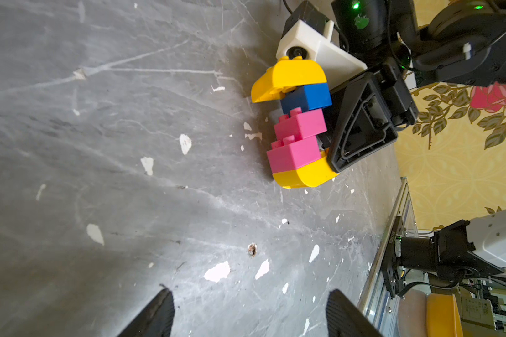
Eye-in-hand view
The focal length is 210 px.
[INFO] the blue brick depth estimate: 17.1 cm.
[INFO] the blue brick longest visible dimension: 4.4 cm.
